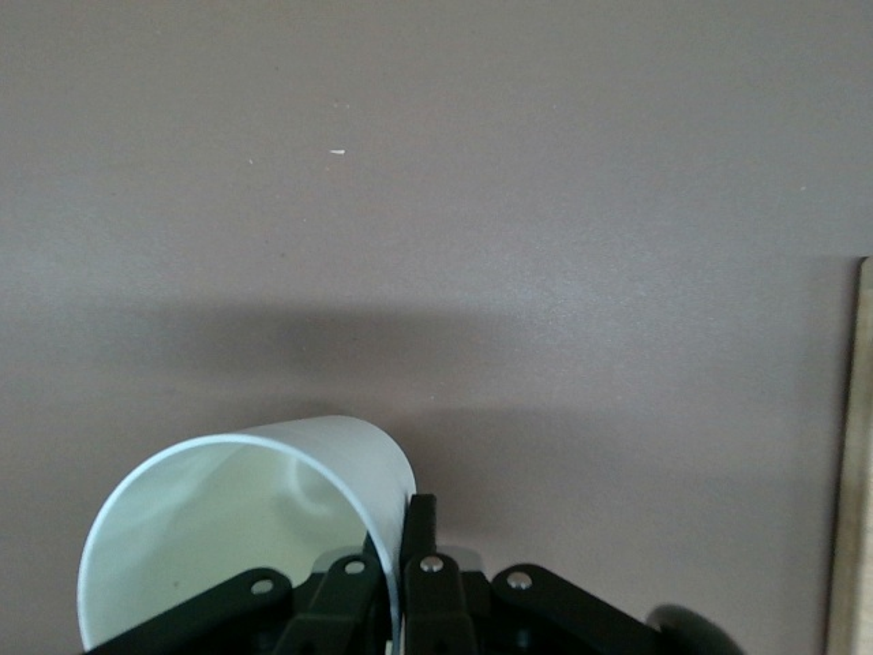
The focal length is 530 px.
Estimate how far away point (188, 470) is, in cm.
15.9
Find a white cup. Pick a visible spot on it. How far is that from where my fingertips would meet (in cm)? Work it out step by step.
Where the fingertips would meet: at (405, 522), depth ~ 16.4 cm
White cup: at (280, 494), depth ~ 21.3 cm
Ahead = object depth - fingertip depth = 21.3 - 16.4 = 4.9 cm
Right of the fingertips ~ -5.4 cm
Down from the fingertips ~ 0.7 cm
Straight-line distance = sqrt(ahead**2 + right**2 + down**2) = sqrt(4.9**2 + (-5.4)**2 + 0.7**2) = 7.3 cm
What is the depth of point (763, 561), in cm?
22.8
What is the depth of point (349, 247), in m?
0.233
